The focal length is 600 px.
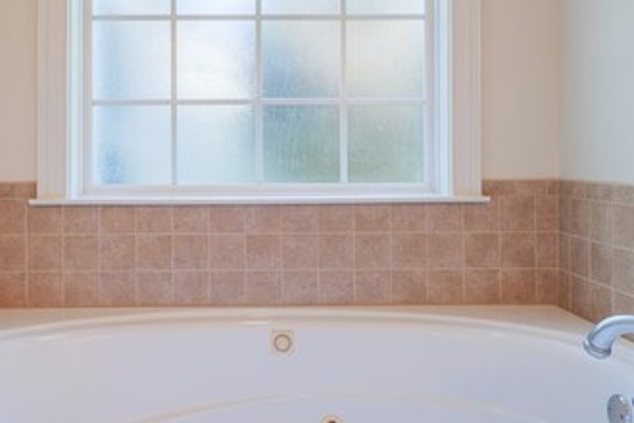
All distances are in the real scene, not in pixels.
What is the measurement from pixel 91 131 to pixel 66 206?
0.29m

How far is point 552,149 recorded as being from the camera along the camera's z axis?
78.8 inches

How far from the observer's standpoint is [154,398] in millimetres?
1656

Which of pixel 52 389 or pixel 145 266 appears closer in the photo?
pixel 52 389

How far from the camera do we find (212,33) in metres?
1.99

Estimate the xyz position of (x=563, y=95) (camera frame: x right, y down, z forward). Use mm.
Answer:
(763, -371, 1962)

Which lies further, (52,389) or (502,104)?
(502,104)

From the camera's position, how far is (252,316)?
1774 millimetres

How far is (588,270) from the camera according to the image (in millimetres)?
1839

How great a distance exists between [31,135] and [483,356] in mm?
1476

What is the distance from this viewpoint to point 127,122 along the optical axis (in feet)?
6.51

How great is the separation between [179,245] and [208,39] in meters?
0.71

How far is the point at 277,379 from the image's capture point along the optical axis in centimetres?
173

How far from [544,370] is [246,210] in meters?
0.92

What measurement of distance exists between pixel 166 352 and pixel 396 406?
648 millimetres

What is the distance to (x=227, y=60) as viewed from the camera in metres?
2.01

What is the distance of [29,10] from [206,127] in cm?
67

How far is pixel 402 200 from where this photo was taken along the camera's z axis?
6.31ft

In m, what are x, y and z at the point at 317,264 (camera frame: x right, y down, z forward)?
(0.00, 0.16, 1.91)

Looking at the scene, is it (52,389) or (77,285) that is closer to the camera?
(52,389)

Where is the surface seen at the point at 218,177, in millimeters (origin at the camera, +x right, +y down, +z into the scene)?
(-343, -118, 2035)
